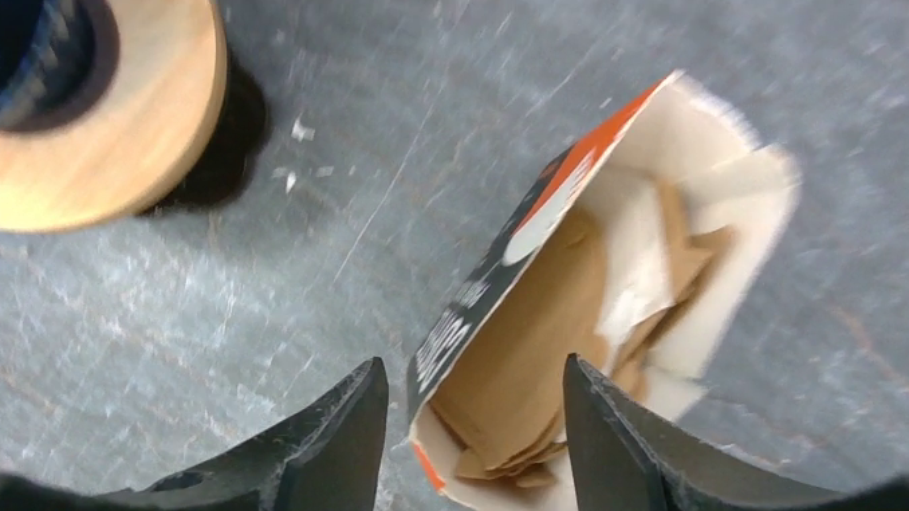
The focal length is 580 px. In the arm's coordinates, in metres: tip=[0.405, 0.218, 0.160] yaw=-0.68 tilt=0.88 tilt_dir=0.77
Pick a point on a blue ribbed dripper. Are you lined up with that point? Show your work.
Blue ribbed dripper: pixel (4, 32)
Where the gripper would land if it went straight down: (462, 358)
Error right in the picture ~ -0.150 m
Error up in the picture ~ 0.109 m
Picture right, in the arm's axes = (cos(yaw), sin(yaw)) = (cos(-0.68), sin(-0.68)) = (0.778, -0.629)
Picture up, in the arm's axes = (-sin(yaw), cos(yaw)) = (0.629, 0.778)
Move = error right * picture right + error up * picture up = -0.150 * (0.778, -0.629) + 0.109 * (0.629, 0.778) = (-0.048, 0.179) m
New position = tip + move = (0.405, 0.218) + (-0.048, 0.179) = (0.357, 0.397) m
Length of the move = sqrt((-0.048)**2 + 0.179**2) = 0.185 m
Lined up (within 0.02 m)? 0.185 >= 0.02, so no
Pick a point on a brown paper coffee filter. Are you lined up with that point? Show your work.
Brown paper coffee filter: pixel (498, 399)
Where the gripper would land if it went straight down: (462, 358)
Error right in the picture ~ 0.014 m
Error up in the picture ~ -0.016 m
Picture right, in the arm's axes = (cos(yaw), sin(yaw)) = (cos(-0.68), sin(-0.68)) = (0.778, -0.629)
Picture up, in the arm's axes = (-sin(yaw), cos(yaw)) = (0.629, 0.778)
Move = error right * picture right + error up * picture up = 0.014 * (0.778, -0.629) + (-0.016) * (0.629, 0.778) = (0.001, -0.021) m
New position = tip + move = (0.405, 0.218) + (0.001, -0.021) = (0.406, 0.197) m
Length of the move = sqrt(0.001**2 + (-0.021)**2) = 0.021 m
Lined up (within 0.02 m)? 0.021 >= 0.02, so no
